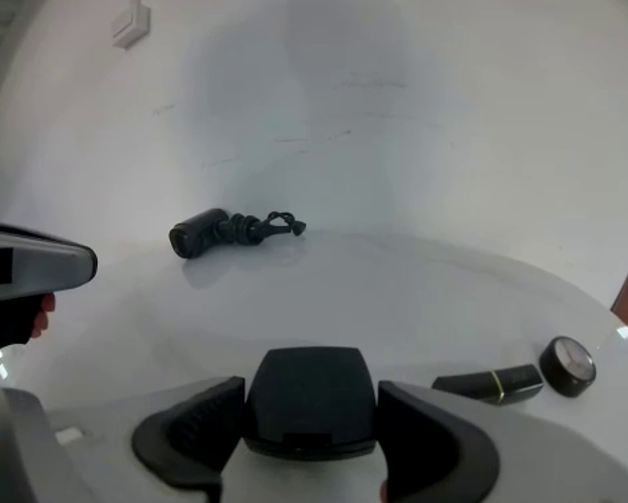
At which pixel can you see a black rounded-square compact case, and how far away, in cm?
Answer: (311,397), 8.9 cm
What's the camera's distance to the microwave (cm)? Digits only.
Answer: Not in this picture
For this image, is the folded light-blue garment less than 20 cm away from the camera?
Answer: Not found
